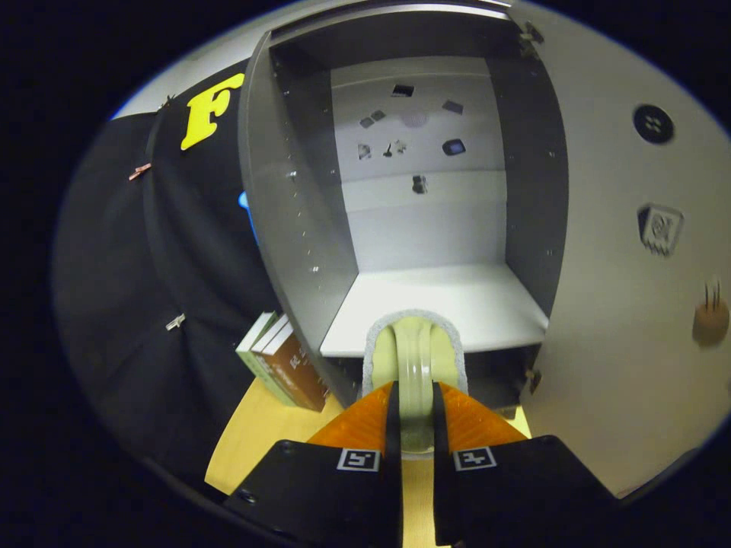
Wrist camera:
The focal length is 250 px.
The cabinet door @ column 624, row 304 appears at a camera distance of 12.7 centimetres.
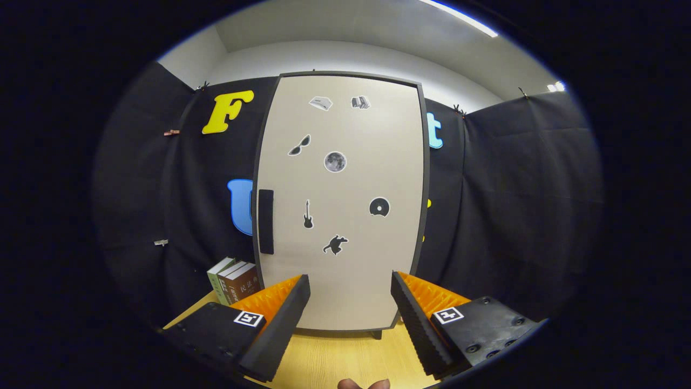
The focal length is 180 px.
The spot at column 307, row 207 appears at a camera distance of 35.2 centimetres.
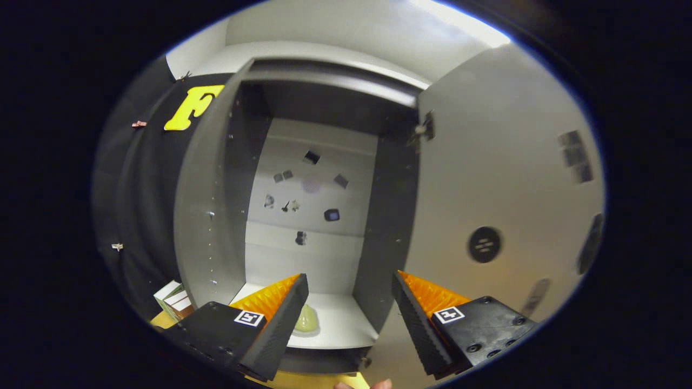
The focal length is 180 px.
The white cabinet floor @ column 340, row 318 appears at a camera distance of 36.9 centimetres.
